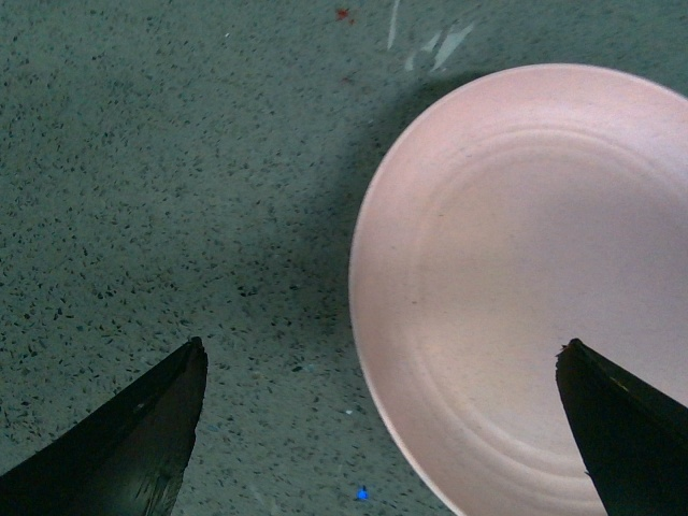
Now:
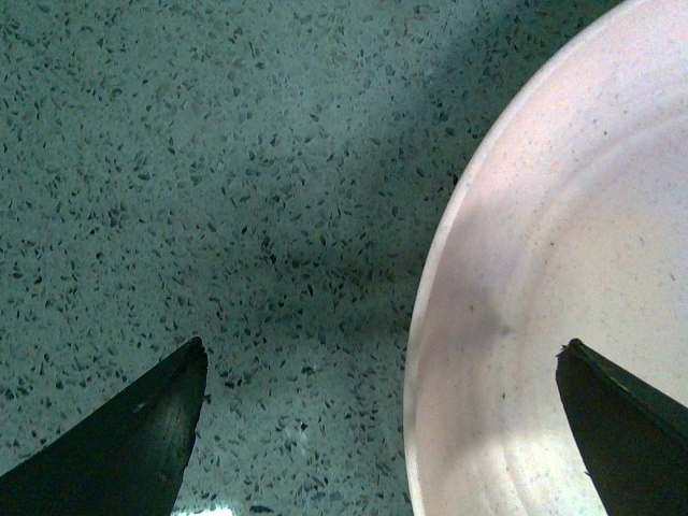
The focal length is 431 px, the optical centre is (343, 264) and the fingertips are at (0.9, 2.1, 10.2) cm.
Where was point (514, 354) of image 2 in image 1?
[420, 278]
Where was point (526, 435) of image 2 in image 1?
[428, 327]
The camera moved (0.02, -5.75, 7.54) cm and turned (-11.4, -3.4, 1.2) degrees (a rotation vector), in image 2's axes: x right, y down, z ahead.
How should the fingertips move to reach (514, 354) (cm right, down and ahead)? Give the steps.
Match in image 1: (420, 278)
Lens distortion: small
With the camera's turn undone = (420, 278) rotated by (11.4, 3.4, -1.2) degrees = (447, 189)
Shift in y = 189 - 354 = -165 px
Pixels from centre = 189 - 264 = -75 px
Depth = (focal length * move down - pixels from centre * move ahead) / shift = (431 * (-5.75) - (-75) * 7.54) / (-165) = (-2478.25 - (-565.5)) / (-165) = -1912.75 / (-165) = 11.6 cm
Right of the camera = (x - centre x) * depth / focal length = (514 - 343) * 11.6 / 431 = 4.6 cm
Down from the camera = (y - centre y) * depth / focal length = (354 - 264) * 11.6 / 431 = 2.4 cm
Offset = (right, down, depth) - fingertips = (4.6, 2.4, 11.6) - (0.9, 2.1, 10.2) = (3.7, 0.3, 1.4) cm
Would the fingertips close on that exact spot? maybe
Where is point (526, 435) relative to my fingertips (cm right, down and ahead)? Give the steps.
Match in image 1: (428, 327)
Lens distortion: small
With the camera's turn undone = (428, 327) rotated by (11.4, 3.4, -1.2) degrees = (455, 239)
Shift in y = 239 - 435 = -196 px
Pixels from centre = 239 - 264 = -25 px
Depth = (focal length * move down - pixels from centre * move ahead) / shift = (431 * (-5.75) - (-25) * 7.54) / (-196) = (-2478.25 - (-188.5)) / (-196) = -2289.75 / (-196) = 11.7 cm
Right of the camera = (x - centre x) * depth / focal length = (526 - 343) * 11.7 / 431 = 5.0 cm
Down from the camera = (y - centre y) * depth / focal length = (435 - 264) * 11.7 / 431 = 4.6 cm
Offset = (right, down, depth) - fingertips = (5.0, 4.6, 11.7) - (0.9, 2.1, 10.2) = (4.1, 2.5, 1.5) cm
Would the fingertips close on that exact spot? no
